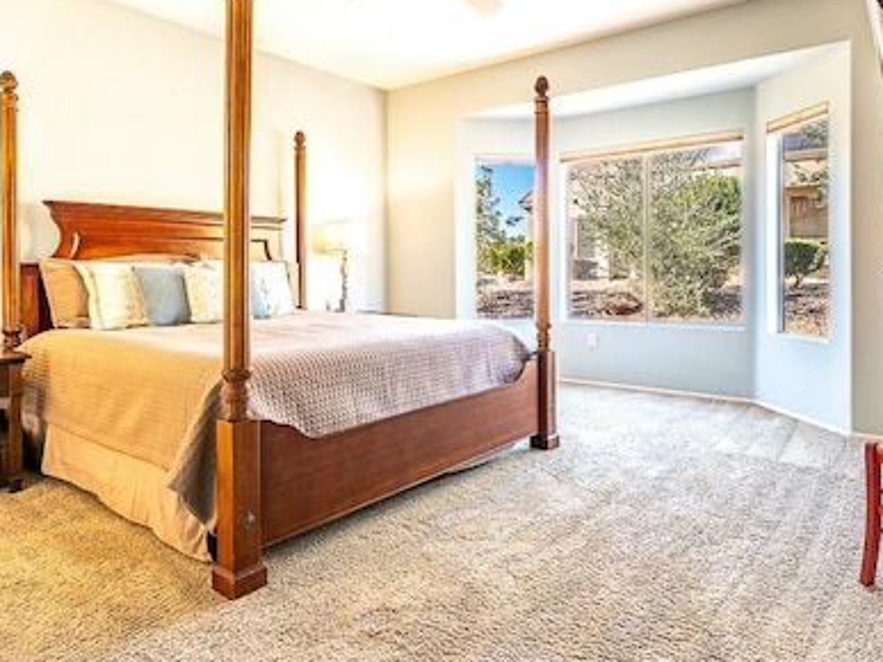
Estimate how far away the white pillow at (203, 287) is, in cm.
371.5
